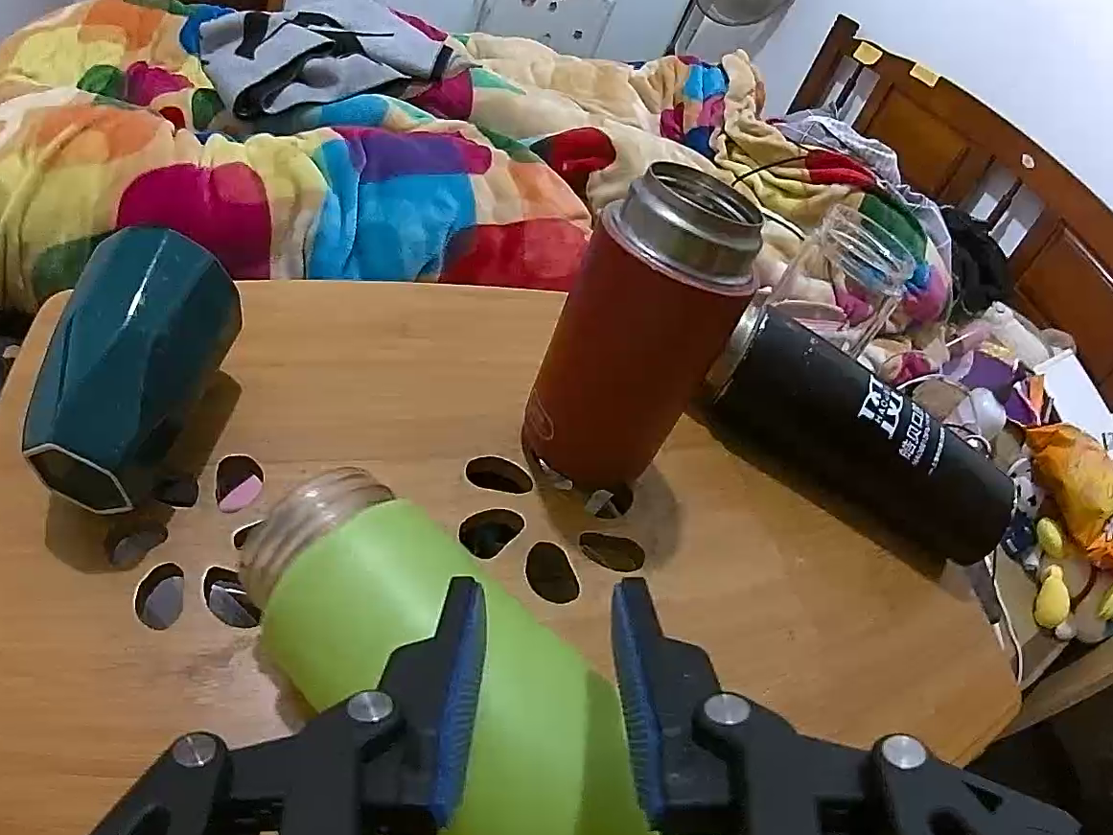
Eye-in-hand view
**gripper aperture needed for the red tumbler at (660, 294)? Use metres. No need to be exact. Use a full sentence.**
For the red tumbler at (660, 294), the width is 0.06 m.

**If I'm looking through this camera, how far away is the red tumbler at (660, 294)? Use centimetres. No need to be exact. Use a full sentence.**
The distance between the lens and the red tumbler at (660, 294) is 18 cm.

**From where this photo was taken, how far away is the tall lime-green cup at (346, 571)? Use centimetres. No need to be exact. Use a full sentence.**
From where the picture was taken, the tall lime-green cup at (346, 571) is about 14 cm away.

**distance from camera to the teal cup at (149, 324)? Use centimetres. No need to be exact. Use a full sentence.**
In camera coordinates, the teal cup at (149, 324) has a depth of 16 cm.

